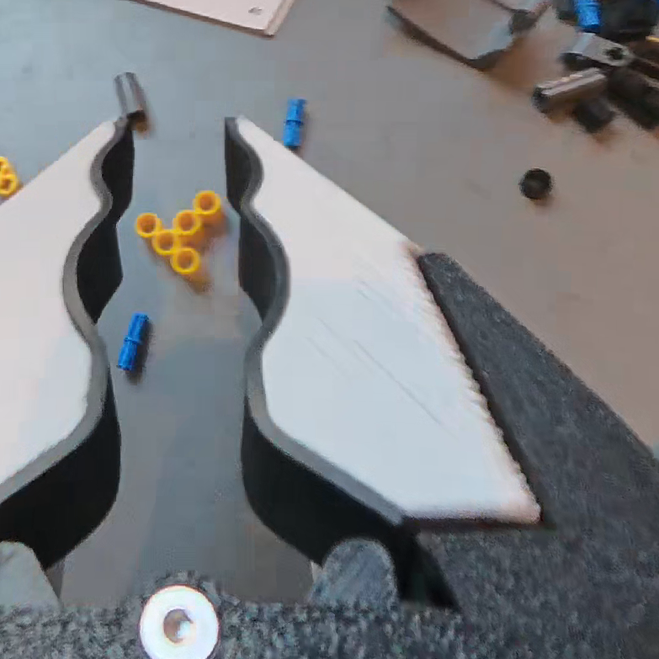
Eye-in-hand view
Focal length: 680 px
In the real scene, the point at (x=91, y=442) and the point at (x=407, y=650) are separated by 3.4 centimetres, point to point.
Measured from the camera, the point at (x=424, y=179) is 19.5 centimetres away.
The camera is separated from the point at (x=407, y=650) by 5.9 centimetres.
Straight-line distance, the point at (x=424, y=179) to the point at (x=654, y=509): 13.2 centimetres.
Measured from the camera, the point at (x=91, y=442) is 7.0 centimetres away.
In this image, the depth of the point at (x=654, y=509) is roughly 7.7 centimetres.
